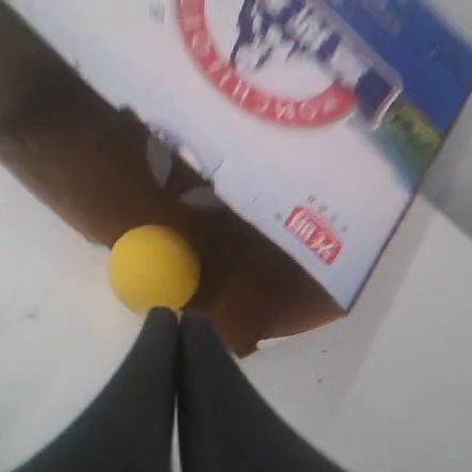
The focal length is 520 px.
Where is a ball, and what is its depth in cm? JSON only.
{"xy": [152, 269], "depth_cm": 31.7}
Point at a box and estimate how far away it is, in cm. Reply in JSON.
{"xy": [269, 128], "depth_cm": 28.0}
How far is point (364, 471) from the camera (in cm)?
37.2
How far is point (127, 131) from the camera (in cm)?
42.0
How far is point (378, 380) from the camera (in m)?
0.405
